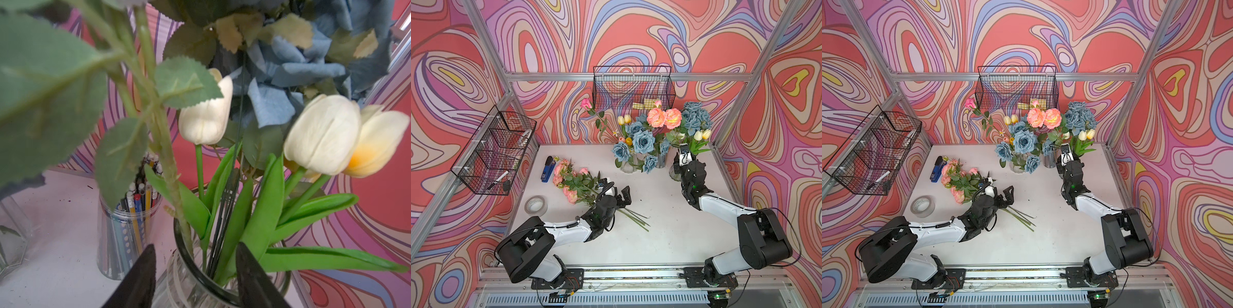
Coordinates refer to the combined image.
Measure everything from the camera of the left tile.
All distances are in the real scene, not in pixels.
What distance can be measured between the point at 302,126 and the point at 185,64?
0.238 feet

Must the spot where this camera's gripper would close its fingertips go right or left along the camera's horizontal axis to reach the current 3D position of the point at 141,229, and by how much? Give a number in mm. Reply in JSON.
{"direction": "left", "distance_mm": 84}

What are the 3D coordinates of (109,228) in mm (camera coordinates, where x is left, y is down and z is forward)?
(124, 90, 219)

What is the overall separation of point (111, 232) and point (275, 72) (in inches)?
9.83

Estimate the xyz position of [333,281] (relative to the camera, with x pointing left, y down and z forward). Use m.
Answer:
(-0.260, 0.242, 0.364)

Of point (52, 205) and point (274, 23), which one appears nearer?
point (274, 23)

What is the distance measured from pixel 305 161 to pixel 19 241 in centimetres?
38.7

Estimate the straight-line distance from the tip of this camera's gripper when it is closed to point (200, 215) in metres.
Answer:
0.047

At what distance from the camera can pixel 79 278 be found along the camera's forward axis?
0.253m

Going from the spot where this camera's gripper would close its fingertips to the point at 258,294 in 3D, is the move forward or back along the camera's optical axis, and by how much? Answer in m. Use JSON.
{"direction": "back", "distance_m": 0.033}

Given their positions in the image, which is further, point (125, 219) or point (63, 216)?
point (63, 216)

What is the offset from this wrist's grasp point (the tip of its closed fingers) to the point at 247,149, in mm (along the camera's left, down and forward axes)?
(-36, -54, 41)

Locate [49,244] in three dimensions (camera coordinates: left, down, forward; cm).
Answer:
(25.7, 14.0, 27.2)

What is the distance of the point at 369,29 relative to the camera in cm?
10.9

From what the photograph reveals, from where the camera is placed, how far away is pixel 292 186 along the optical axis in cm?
12.3

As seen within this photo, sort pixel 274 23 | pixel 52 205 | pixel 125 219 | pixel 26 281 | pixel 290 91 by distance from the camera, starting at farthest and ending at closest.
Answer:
pixel 52 205
pixel 26 281
pixel 125 219
pixel 290 91
pixel 274 23

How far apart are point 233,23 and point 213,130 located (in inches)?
2.09

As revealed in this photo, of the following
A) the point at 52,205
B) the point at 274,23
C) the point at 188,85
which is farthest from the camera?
the point at 52,205

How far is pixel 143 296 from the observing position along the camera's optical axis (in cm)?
7.2

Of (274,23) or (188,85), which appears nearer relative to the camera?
(188,85)

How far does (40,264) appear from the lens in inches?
9.80

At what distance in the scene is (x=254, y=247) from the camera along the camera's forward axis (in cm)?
12.7

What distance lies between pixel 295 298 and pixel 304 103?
1.296ft

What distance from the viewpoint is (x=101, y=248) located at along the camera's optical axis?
0.248m

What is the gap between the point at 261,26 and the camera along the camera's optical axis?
9.2 cm

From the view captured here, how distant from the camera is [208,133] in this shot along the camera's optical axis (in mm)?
109

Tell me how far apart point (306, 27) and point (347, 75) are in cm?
5.1
